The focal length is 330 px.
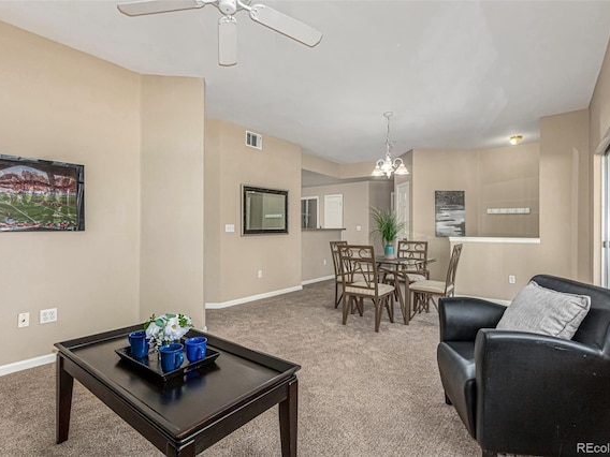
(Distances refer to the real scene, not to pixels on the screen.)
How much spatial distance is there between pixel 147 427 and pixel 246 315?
3.14 m

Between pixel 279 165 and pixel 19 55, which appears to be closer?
pixel 19 55

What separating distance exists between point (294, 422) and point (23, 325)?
2465 mm

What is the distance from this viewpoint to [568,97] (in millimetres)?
3791

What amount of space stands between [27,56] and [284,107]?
97.6 inches

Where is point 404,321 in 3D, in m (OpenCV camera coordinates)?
(1.18, 1.10, 3.96)

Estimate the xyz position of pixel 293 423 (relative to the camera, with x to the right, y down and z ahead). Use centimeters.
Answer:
(-5, 89, 152)

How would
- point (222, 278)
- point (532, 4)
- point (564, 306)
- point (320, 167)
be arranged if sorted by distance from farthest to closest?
point (320, 167) > point (222, 278) > point (532, 4) > point (564, 306)

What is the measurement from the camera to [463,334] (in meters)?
2.08

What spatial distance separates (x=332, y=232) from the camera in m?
7.59

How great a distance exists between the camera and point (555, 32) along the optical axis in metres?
2.56

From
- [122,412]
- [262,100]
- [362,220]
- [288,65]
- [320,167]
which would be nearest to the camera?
[122,412]

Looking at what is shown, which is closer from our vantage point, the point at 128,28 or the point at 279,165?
the point at 128,28

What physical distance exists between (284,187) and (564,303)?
4.57 meters

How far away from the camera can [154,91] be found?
3.37 m

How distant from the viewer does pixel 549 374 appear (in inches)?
56.7

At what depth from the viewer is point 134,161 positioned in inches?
131

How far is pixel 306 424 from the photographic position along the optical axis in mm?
1938

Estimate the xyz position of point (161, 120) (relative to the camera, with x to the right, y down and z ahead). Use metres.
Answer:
(-1.45, -1.09, 3.37)

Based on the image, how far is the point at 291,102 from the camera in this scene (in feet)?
13.1

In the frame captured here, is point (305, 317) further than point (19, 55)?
Yes

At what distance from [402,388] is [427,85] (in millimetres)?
2918

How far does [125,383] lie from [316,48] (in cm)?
270
